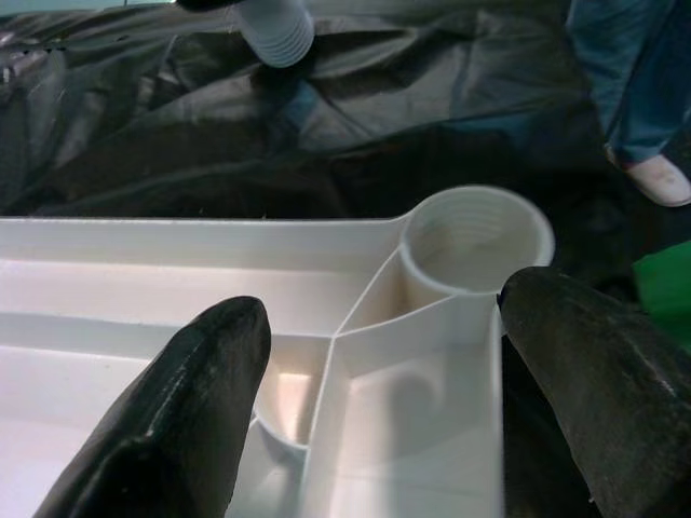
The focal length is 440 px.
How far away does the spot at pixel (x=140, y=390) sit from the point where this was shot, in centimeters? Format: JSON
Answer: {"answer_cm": 6.3}
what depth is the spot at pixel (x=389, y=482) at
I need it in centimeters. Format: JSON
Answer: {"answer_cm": 14.7}
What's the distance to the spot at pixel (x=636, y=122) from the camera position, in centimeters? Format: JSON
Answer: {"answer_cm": 96.8}
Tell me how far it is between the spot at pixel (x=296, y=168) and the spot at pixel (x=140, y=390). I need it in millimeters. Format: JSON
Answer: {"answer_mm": 214}
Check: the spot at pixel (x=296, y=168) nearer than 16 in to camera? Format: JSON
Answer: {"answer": true}
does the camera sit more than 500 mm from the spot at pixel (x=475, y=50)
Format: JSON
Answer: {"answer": false}
